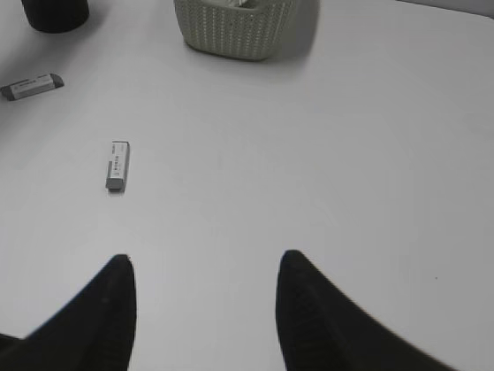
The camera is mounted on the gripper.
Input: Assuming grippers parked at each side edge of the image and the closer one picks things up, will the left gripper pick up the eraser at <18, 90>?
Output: Yes.
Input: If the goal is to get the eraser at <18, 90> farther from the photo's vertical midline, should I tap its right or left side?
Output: Right.
